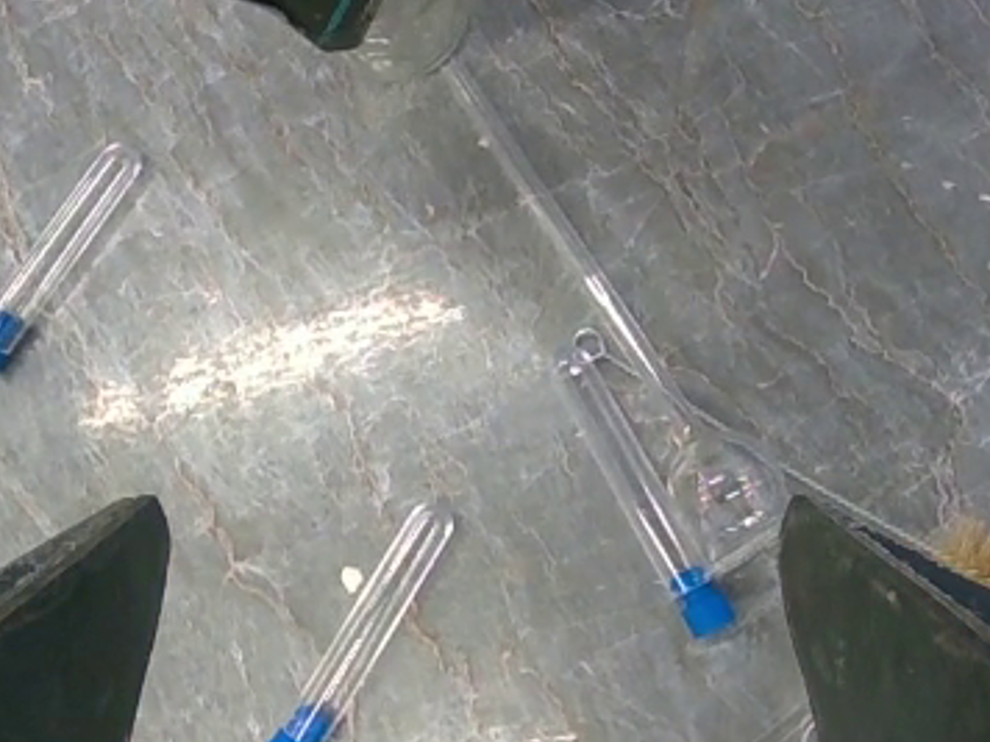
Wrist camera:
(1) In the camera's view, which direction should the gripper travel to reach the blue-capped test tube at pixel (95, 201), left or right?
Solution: left
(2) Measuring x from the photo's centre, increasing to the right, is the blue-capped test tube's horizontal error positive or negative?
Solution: negative
